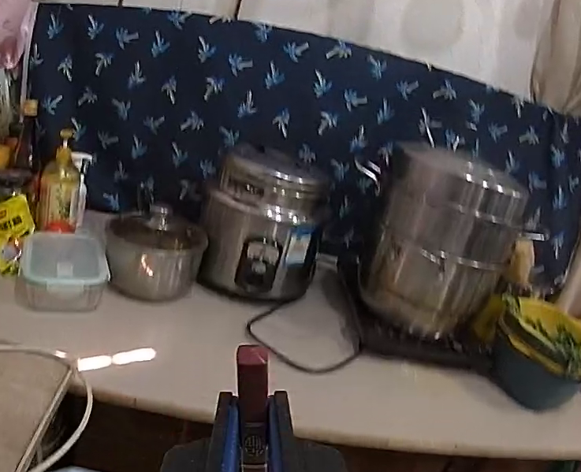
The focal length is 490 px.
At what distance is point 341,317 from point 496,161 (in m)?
0.571

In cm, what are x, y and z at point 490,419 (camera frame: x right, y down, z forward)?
(34.9, 30.5, 73.7)

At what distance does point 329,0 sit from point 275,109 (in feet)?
1.057

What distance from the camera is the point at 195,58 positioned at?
1.005m

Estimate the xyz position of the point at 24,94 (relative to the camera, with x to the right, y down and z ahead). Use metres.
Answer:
(-0.632, -0.357, 1.010)

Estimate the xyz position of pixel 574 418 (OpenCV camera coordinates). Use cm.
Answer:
(57.7, 34.8, 79.9)

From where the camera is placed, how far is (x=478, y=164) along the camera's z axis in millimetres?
804

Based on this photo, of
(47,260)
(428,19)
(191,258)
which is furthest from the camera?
(428,19)

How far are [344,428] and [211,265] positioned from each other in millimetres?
402

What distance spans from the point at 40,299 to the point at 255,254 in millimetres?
376

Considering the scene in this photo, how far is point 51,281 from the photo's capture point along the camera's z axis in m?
0.670

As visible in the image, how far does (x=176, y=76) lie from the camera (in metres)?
1.019

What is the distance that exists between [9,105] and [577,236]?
1421mm

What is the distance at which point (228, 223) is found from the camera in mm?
860

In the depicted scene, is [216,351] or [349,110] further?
[349,110]

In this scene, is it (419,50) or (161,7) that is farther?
(419,50)

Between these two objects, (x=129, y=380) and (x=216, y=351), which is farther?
(x=216, y=351)

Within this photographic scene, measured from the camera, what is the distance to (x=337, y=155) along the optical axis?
1100 mm

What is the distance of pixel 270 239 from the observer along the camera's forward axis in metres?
0.854

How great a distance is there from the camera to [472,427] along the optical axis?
0.707 meters

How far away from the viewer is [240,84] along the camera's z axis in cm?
103.1

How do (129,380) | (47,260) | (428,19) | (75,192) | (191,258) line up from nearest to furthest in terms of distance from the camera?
(129,380), (47,260), (191,258), (75,192), (428,19)

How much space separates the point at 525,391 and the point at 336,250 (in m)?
0.578
